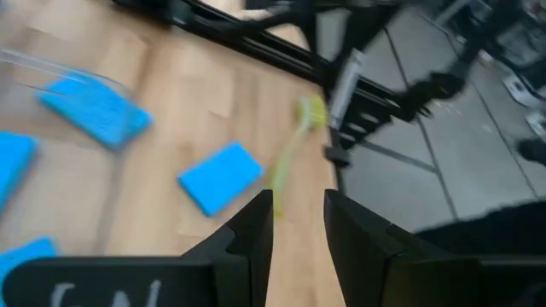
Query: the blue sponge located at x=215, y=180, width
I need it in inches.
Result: around 2.4 inches
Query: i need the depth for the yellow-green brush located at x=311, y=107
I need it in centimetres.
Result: around 49.9 centimetres
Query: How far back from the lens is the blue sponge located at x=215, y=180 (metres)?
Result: around 0.353 metres
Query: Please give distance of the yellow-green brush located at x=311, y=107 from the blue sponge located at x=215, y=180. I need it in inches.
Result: around 9.3 inches
